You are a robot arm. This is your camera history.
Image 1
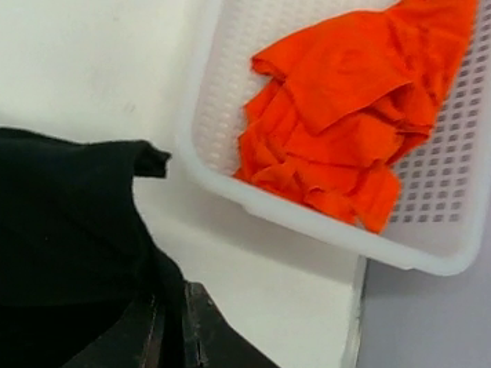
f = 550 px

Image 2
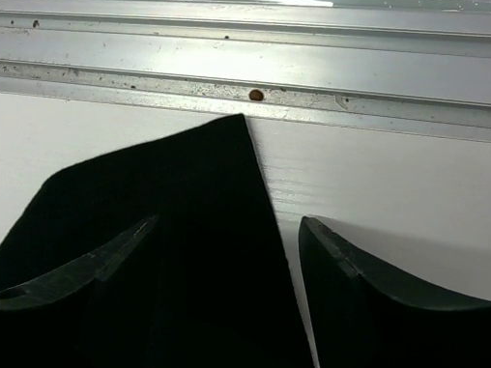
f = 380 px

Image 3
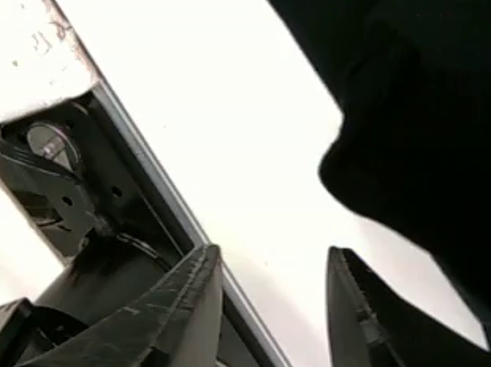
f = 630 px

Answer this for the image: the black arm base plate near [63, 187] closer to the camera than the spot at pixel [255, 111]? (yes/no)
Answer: no
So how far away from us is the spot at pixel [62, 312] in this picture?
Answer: It's 275 mm away.
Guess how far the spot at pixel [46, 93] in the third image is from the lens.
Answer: I'd say 289 mm.
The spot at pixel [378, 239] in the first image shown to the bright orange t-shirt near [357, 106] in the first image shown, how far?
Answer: roughly 115 mm
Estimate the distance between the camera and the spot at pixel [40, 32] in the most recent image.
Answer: 266 mm or so.
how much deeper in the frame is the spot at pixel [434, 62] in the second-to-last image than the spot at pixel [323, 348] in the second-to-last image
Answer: The gap is 49 mm.
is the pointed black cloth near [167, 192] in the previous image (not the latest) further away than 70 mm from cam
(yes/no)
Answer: yes
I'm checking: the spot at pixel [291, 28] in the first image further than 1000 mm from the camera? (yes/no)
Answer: no
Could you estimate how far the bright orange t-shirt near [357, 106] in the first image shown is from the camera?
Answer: Close to 455 mm.
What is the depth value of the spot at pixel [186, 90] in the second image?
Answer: Close to 186 mm.
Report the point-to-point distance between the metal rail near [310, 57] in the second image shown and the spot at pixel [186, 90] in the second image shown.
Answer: Around 62 mm, point to point.
